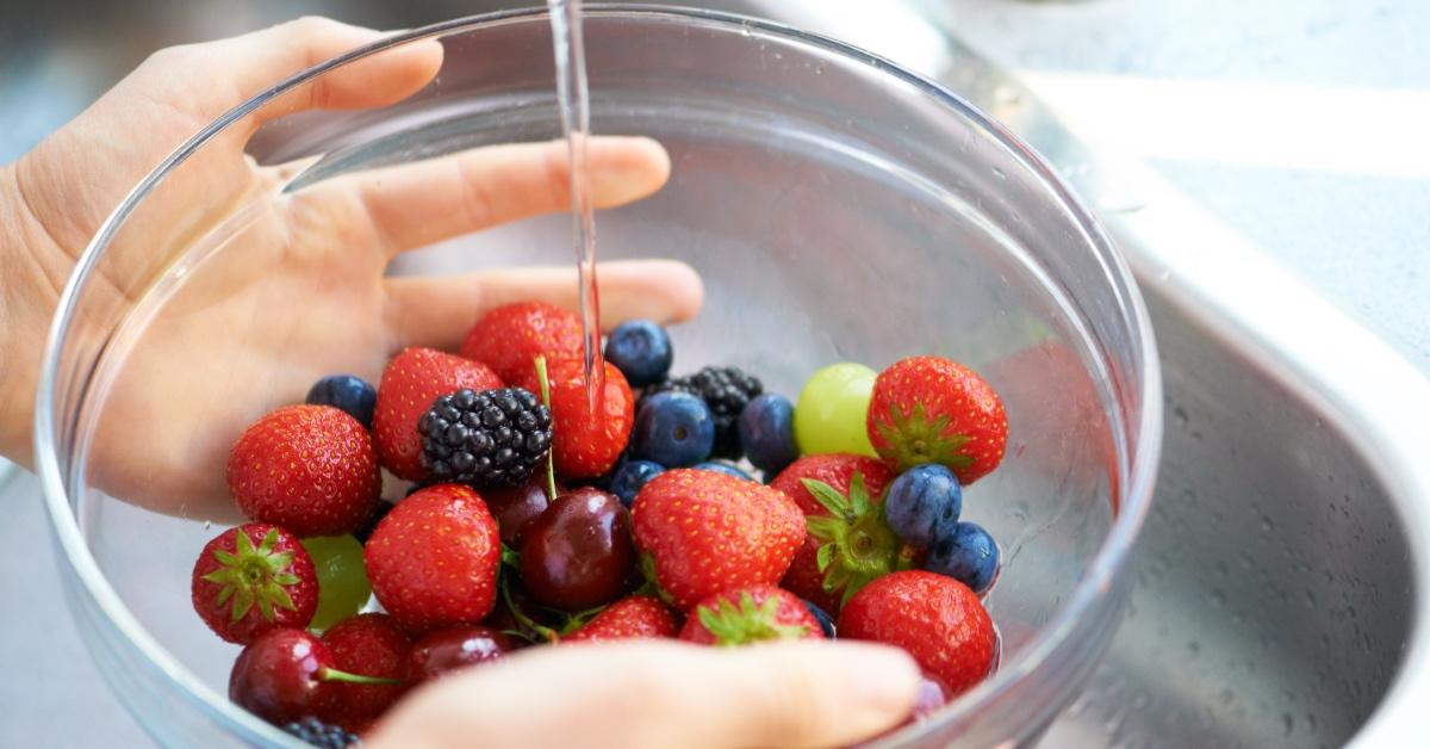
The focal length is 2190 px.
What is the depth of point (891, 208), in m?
0.476
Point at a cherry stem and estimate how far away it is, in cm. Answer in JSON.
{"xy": [548, 406], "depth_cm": 43.7}
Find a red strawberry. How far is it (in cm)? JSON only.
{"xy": [713, 533], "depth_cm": 39.9}
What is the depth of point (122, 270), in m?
0.434
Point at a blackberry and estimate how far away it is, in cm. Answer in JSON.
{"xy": [485, 437], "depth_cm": 41.4}
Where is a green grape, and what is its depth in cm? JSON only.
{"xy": [337, 579], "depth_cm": 43.4}
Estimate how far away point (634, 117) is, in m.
0.487
